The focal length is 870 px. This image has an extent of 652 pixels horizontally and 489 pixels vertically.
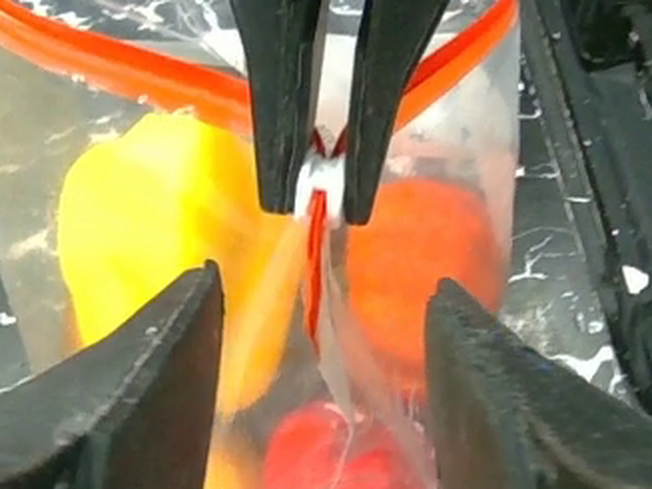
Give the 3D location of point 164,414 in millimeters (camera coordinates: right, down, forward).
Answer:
(-21, 22, 114)

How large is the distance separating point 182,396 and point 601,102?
387mm

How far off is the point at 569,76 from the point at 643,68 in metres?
0.040

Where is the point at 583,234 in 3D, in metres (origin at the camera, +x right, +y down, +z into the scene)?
(0.128, -0.005, 0.428)

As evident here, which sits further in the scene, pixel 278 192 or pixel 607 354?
pixel 607 354

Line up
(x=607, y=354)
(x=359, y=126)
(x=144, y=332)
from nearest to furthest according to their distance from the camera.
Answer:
(x=144, y=332)
(x=359, y=126)
(x=607, y=354)

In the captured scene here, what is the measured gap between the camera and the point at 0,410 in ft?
0.296

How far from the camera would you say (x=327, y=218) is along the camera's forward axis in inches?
6.71

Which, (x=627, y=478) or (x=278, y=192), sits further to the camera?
(x=278, y=192)

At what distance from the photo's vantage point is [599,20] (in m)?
0.478

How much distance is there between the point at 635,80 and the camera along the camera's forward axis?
46.6 centimetres

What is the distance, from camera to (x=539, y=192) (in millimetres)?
437

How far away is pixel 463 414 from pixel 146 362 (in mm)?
42

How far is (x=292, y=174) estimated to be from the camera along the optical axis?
0.556 ft

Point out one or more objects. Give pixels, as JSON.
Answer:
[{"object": "zipper", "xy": [70, 44]}, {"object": "food", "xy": [170, 228]}]

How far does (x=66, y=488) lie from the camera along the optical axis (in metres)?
0.075

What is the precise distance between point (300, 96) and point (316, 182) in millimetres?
20

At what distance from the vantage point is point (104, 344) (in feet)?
0.363
